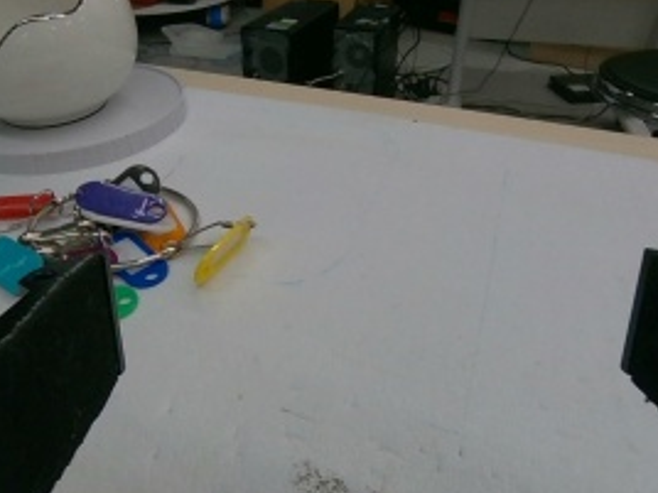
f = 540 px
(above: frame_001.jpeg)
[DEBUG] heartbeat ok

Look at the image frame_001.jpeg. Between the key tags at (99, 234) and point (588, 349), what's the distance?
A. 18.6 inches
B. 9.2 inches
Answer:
B.
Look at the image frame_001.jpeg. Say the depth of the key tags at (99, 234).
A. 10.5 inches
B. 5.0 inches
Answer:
A.
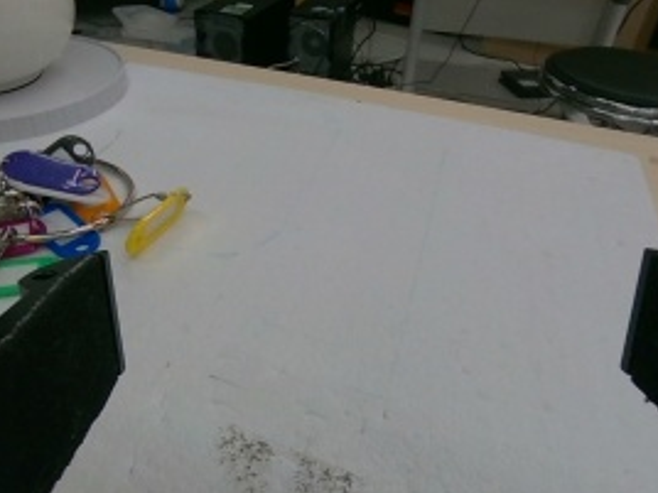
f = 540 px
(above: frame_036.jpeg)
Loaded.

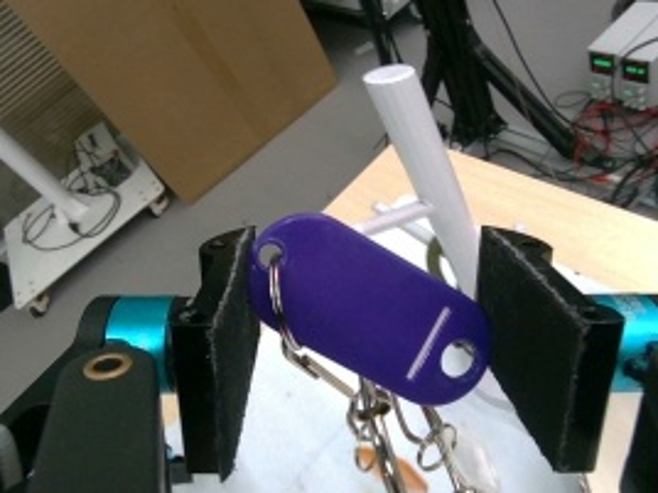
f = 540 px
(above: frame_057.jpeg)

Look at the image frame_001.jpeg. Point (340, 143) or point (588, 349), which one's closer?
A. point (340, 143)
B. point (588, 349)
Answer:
B.
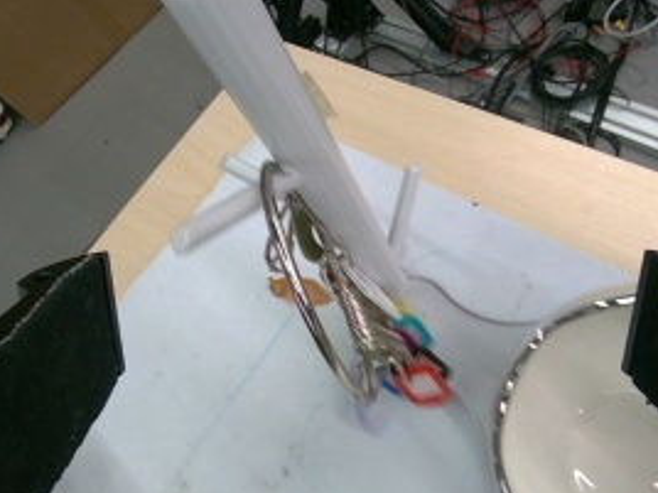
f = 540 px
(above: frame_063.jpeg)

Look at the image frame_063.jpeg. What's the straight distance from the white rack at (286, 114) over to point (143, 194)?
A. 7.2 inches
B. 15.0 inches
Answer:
B.
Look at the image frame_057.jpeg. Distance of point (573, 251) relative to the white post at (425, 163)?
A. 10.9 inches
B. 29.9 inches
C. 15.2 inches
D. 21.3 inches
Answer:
A.
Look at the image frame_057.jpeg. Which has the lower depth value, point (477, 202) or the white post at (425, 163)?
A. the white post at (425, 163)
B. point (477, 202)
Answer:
A.
